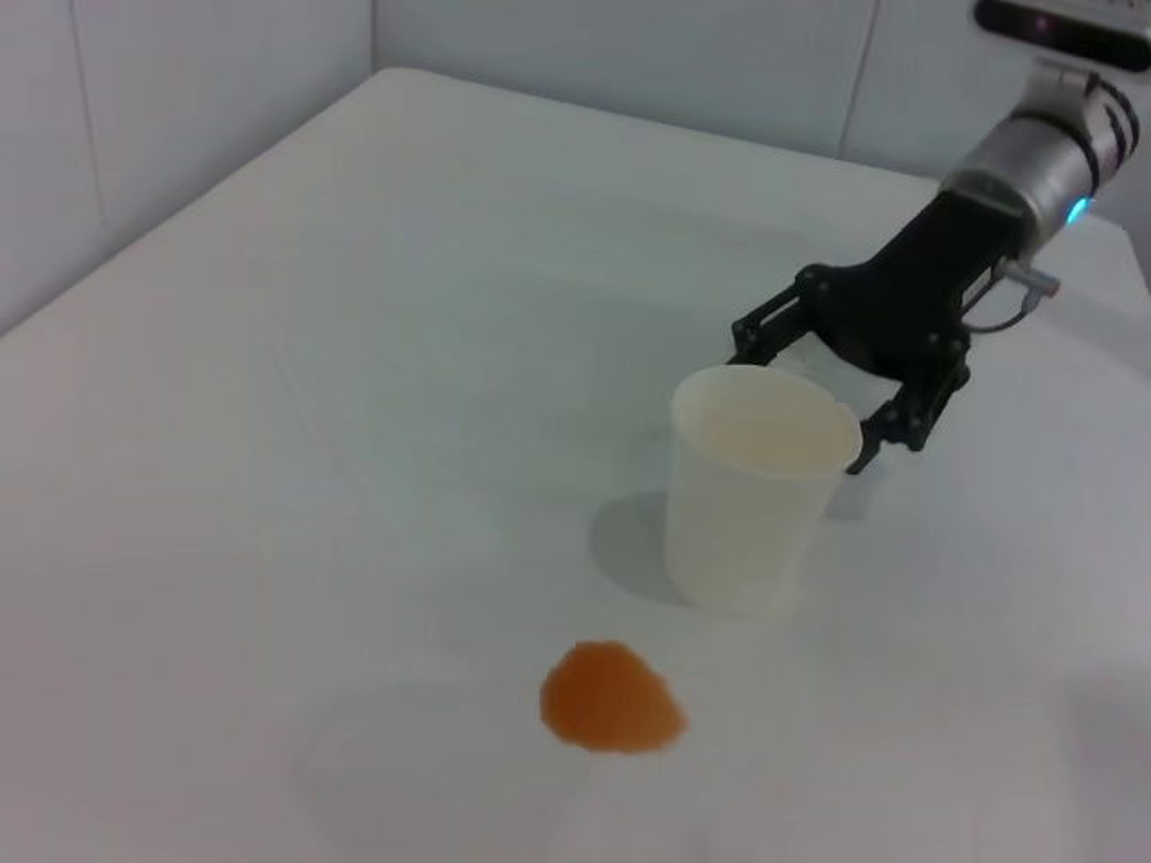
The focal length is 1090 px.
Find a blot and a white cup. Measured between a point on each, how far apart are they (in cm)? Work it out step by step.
Blot: pixel (605, 702), depth ≈ 39.5 cm
White cup: pixel (765, 444), depth ≈ 44.2 cm
Gap in the image plane ≈ 11.4 cm
Depth gap = 44.2 − 39.5 = 4.7 cm
Total distance = √(gap in the image plane² + depth gap²) = √(11.4² + 4.7²) = 12.3 cm
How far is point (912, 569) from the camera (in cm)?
48.2
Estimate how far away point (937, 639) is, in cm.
44.9
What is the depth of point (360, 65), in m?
0.852
